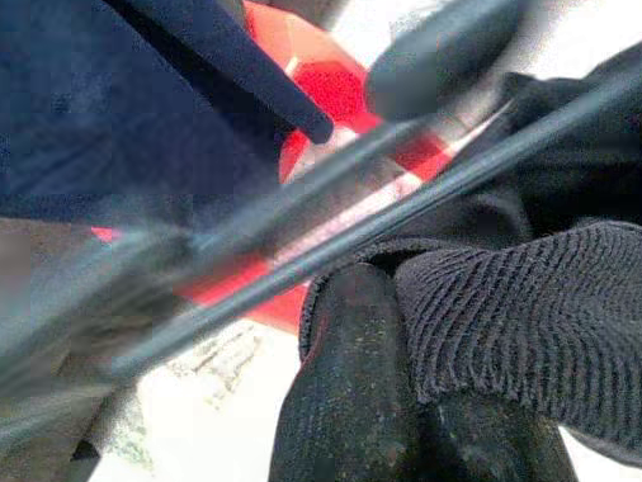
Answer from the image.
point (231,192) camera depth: 35 cm.
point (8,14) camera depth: 23 cm.
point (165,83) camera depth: 29 cm.
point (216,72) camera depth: 32 cm.
